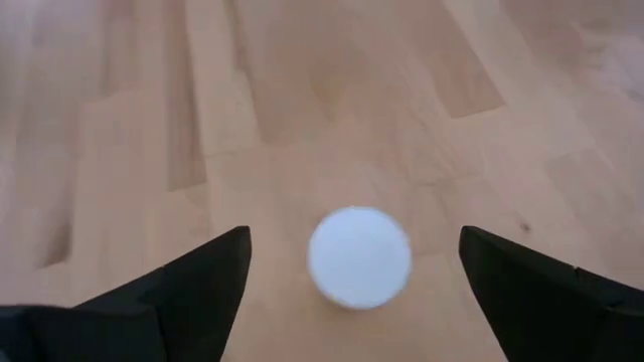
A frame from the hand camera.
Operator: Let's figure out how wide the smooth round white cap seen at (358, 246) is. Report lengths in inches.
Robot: 1.7 inches
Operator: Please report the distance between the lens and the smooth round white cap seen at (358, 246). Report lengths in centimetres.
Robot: 14.2 centimetres
